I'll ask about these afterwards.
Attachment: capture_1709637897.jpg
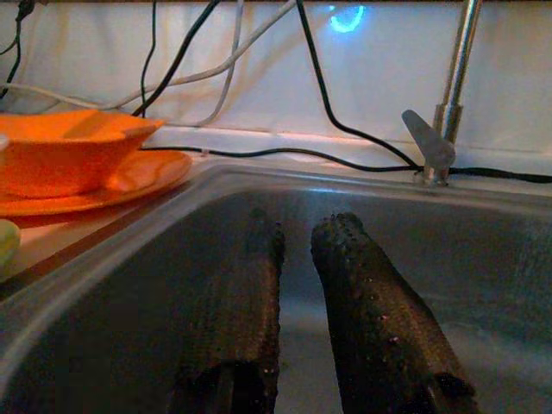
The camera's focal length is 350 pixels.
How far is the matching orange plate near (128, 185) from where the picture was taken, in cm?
Around 31.8 cm.
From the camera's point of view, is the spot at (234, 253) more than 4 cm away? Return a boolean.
True
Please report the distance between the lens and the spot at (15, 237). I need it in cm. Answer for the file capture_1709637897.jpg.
Around 20.1 cm.
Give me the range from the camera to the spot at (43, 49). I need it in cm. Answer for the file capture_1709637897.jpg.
Around 52.8 cm.
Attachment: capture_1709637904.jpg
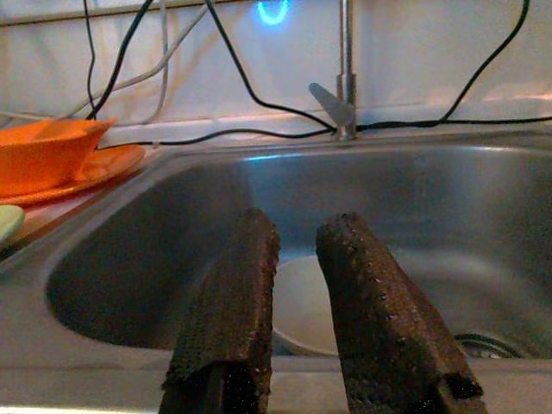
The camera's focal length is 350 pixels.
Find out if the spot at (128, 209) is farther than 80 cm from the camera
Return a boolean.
False
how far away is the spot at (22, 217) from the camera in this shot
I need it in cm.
Around 26.8 cm.
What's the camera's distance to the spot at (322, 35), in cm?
Around 49.0 cm.
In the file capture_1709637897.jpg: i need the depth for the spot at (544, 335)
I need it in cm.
Around 35.6 cm.
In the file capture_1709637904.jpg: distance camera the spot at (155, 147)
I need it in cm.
Around 55.0 cm.
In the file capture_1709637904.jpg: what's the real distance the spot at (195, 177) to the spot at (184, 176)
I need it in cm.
Around 1.5 cm.
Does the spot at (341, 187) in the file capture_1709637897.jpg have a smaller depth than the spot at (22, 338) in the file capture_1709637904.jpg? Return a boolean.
False
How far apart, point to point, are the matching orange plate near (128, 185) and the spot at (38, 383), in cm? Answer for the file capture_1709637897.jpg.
Around 19.6 cm.
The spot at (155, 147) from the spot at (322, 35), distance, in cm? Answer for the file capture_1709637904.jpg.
Around 30.4 cm.
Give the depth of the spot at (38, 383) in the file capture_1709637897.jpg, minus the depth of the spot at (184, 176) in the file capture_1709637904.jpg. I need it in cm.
-29.1 cm.
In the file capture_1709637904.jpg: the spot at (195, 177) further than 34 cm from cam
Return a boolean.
True
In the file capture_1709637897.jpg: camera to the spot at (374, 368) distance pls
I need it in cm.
Around 5.9 cm.
